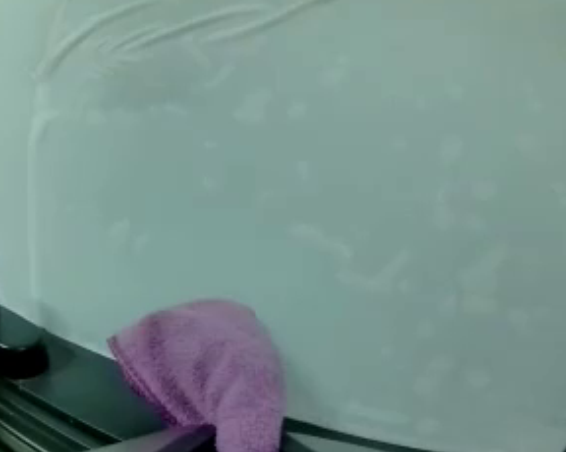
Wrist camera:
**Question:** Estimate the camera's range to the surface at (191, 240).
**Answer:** Approx. 14.2 centimetres.

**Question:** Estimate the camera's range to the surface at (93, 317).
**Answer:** Approx. 15.2 centimetres.

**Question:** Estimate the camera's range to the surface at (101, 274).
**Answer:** Approx. 15.0 centimetres.

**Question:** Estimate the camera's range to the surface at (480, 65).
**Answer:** Approx. 12.2 centimetres.

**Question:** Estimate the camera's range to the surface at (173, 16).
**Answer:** Approx. 13.7 centimetres.

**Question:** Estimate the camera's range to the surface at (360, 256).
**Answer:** Approx. 13.2 centimetres.

